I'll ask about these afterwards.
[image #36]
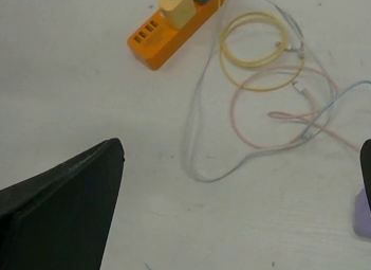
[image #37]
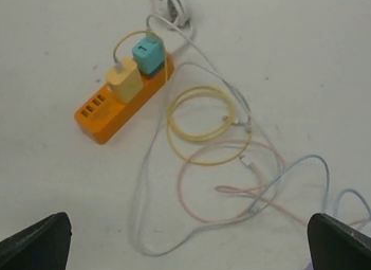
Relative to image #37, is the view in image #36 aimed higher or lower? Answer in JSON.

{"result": "lower"}

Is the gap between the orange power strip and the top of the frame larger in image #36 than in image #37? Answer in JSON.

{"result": "no"}

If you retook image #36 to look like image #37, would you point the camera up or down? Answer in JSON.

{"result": "up"}

